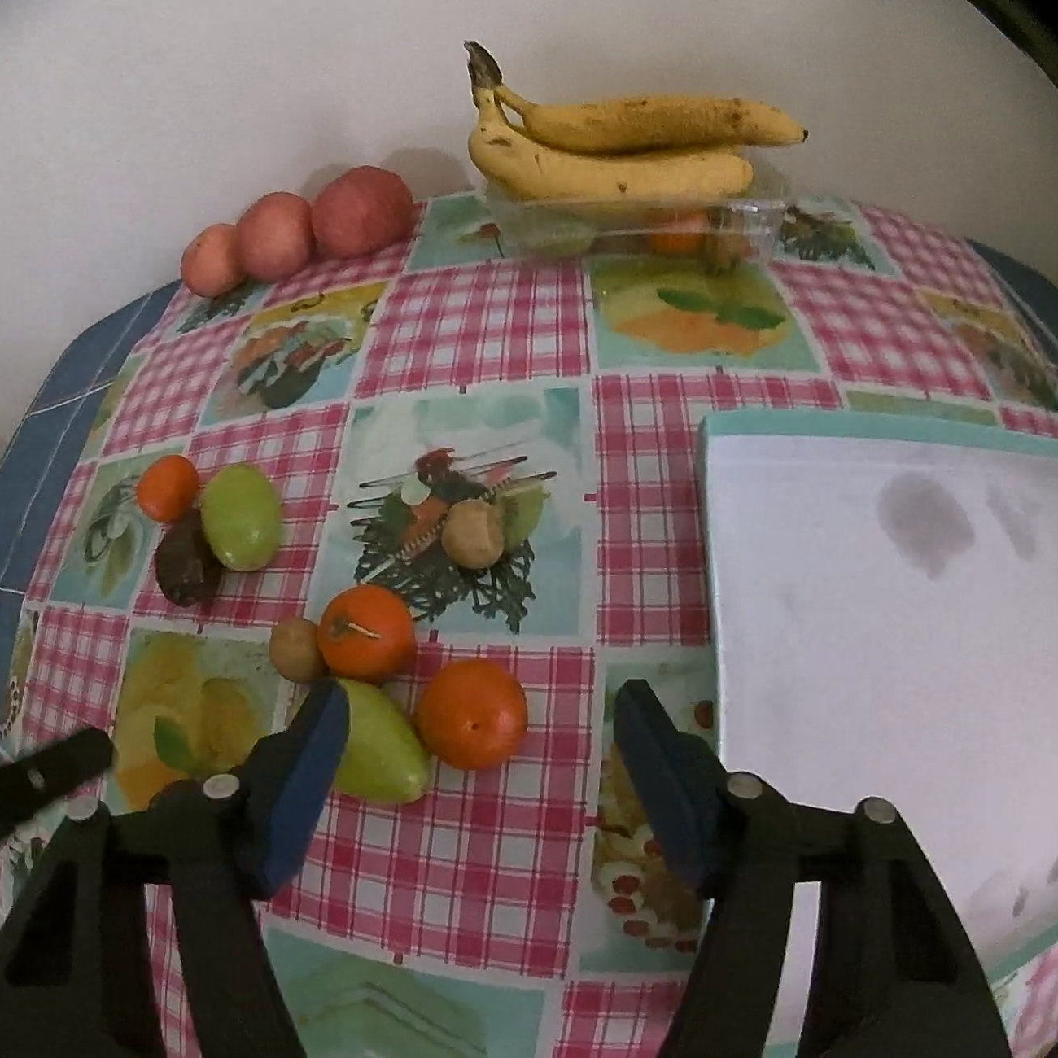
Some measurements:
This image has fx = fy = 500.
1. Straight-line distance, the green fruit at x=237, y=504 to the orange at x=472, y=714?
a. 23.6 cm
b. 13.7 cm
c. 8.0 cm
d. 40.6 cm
b
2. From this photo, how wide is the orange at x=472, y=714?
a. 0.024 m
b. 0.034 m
b
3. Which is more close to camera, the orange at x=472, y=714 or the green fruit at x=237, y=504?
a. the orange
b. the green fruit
a
